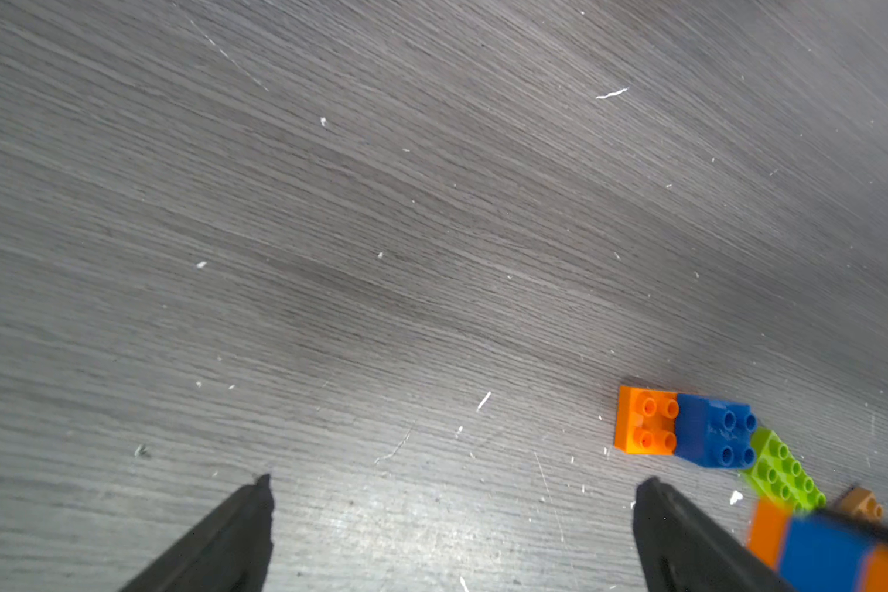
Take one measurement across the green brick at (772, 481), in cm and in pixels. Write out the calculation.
Actual size ≈ 3.2 cm
Edge pixels: (757, 495), (798, 460)
Apparent size = sqrt((798 - 757)^2 + (495 - 460)^2) = 54 px
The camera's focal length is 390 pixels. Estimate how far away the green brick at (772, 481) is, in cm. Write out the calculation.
Depth = focal length * actual size / apparent size = 390 * 3.2 / 54 = 23.1 cm
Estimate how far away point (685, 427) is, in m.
0.207
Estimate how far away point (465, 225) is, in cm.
18.7
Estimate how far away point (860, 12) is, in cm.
31.9
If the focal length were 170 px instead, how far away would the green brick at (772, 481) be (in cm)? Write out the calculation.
Depth = focal length * actual size / apparent size = 170 * 3.2 / 54 = 10.1 cm
